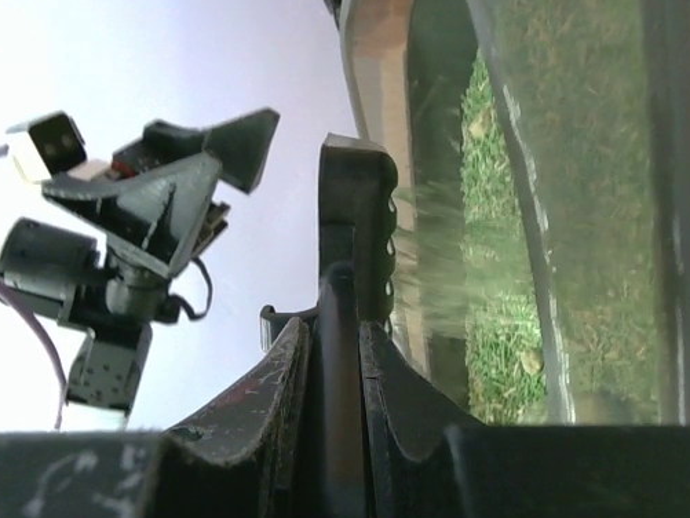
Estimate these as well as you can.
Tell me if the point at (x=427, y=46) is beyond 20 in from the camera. no
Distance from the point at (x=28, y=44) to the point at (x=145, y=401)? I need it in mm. about 549 mm
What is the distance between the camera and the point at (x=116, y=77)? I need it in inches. about 30.0 in
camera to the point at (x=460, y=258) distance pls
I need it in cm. about 38.0 cm
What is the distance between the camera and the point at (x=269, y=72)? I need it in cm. about 78.6 cm
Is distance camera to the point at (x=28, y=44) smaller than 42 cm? no
